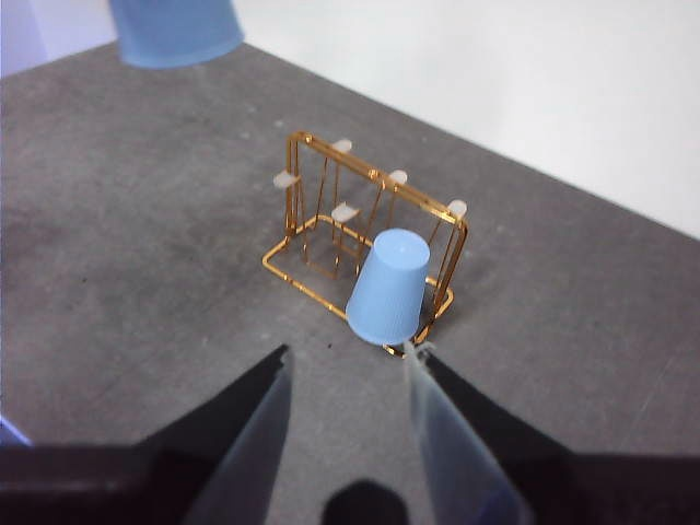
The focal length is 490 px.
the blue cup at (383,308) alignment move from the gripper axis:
1.0 inches right / 5.9 inches down.
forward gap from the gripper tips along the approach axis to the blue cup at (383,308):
12.7 inches.
